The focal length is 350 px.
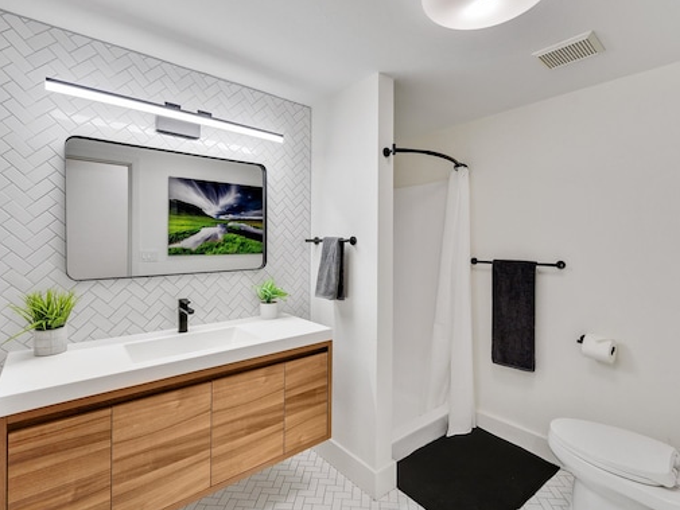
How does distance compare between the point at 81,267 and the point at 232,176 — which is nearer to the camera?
the point at 81,267

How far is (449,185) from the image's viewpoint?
269cm

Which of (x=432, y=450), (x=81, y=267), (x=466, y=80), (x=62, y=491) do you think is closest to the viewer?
(x=62, y=491)

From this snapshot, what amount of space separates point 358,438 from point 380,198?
1.42 m

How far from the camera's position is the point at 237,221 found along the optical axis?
7.09ft

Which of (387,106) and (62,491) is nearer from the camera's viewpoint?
(62,491)

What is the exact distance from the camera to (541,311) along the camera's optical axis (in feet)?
7.48

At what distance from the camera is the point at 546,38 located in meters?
1.56

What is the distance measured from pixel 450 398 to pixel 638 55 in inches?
91.8

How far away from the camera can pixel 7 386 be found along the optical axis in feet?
3.97

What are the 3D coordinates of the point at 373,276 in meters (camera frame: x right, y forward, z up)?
(0.20, 2.00, -0.12)

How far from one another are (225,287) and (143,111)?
105cm

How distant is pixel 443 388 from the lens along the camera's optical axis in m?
2.62

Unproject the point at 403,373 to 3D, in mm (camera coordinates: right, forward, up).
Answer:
(548, 3003, -1020)

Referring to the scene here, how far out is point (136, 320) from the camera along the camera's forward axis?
183 cm

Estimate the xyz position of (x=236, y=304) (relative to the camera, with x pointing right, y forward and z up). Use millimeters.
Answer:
(-642, 2183, -309)

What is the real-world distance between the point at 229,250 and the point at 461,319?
1678 mm

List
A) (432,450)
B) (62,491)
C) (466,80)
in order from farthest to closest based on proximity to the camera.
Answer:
(432,450) > (466,80) > (62,491)

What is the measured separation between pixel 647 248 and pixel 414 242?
5.08ft

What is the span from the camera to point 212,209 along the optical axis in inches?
81.5

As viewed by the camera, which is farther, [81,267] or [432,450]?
[432,450]

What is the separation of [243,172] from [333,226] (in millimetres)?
660

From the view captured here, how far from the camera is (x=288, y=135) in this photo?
237 cm
